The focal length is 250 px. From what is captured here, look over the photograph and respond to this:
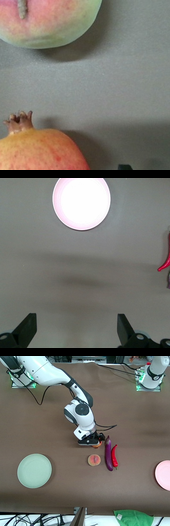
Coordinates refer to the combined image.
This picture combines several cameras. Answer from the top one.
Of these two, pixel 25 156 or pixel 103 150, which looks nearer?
pixel 25 156

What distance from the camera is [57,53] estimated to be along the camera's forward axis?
0.200 metres

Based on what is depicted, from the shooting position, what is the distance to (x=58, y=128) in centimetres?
19.9

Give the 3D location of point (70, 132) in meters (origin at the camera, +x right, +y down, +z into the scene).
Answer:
(-0.012, 0.038, 0.198)

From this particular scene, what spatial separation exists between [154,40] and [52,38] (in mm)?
82

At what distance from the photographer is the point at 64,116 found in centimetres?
19.9

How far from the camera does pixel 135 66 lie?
0.192 m

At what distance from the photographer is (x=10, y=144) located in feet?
0.483

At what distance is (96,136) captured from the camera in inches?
7.69

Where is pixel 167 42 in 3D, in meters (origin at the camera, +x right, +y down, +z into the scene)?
(0.061, -0.032, 0.189)

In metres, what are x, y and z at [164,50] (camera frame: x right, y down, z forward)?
(0.058, -0.026, 0.189)

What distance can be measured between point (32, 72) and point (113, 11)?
0.081 meters

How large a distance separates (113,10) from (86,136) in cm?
10.1

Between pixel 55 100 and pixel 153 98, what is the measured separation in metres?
0.076

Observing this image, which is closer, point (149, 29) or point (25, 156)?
point (25, 156)

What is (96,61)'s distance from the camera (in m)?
0.196

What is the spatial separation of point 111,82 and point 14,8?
9.3cm

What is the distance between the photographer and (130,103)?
19.2 cm

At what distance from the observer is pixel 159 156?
189mm

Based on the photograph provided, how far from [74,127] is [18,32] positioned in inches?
3.54

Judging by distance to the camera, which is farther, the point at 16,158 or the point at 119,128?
the point at 119,128
